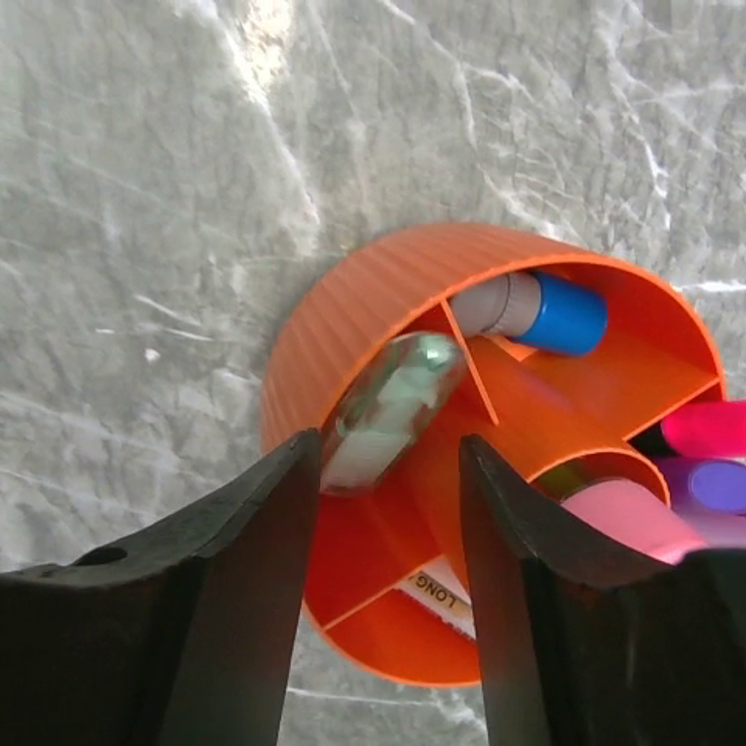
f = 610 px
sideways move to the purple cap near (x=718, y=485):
0.094m to the right.
